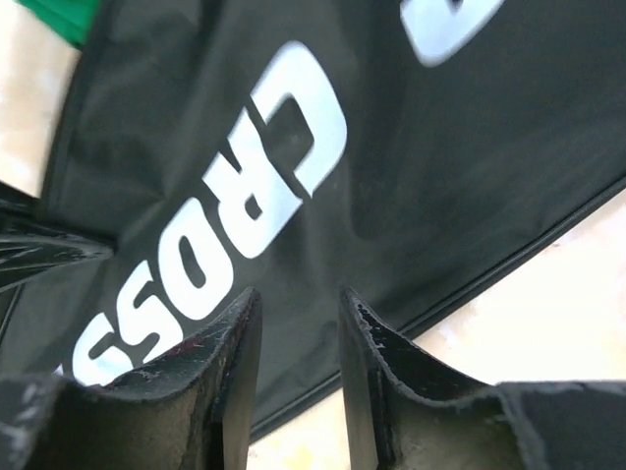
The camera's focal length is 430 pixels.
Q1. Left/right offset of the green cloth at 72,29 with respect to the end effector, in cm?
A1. Left by 12.8 cm.

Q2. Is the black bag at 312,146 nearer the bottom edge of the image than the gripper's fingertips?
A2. No.

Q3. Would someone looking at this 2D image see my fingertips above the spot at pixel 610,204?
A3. No.

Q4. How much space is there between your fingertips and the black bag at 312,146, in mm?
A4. 73 mm.

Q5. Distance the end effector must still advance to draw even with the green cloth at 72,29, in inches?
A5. 6.3 in.

